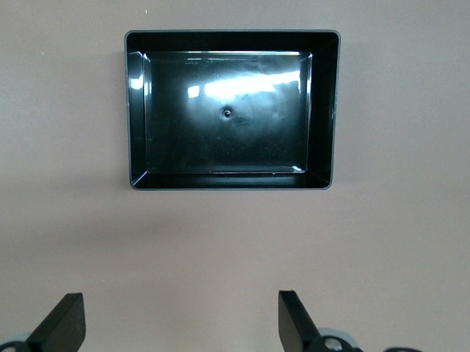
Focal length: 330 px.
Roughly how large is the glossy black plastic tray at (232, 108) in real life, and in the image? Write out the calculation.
Physical size ≈ 33.0 cm
Edge pixels: (129, 109), (334, 109)
Apparent size = 334 - 129 = 205 px
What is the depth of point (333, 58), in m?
0.513
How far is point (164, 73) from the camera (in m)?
0.585
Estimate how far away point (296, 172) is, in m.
0.616
